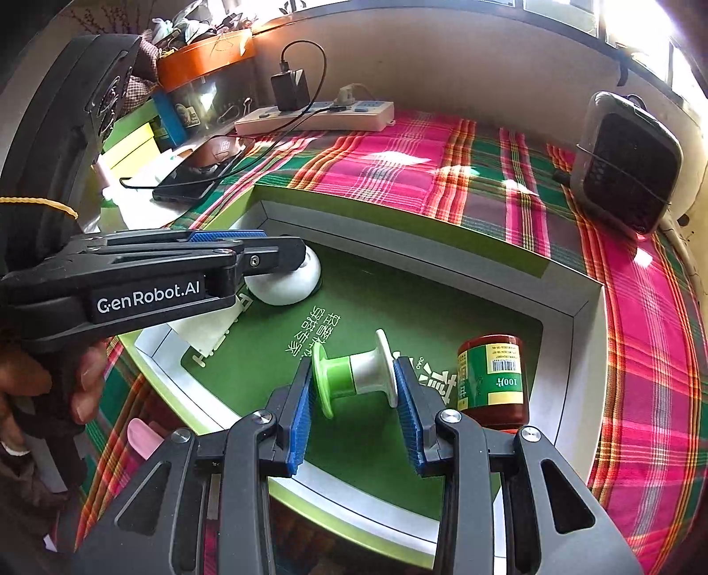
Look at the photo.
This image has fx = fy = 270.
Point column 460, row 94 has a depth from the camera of 32.0 cm.
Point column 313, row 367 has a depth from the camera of 10.4 cm.
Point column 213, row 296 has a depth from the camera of 7.8 cm.
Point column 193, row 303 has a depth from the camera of 7.1 cm.
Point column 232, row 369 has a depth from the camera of 13.8 cm.
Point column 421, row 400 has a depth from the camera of 8.3 cm.
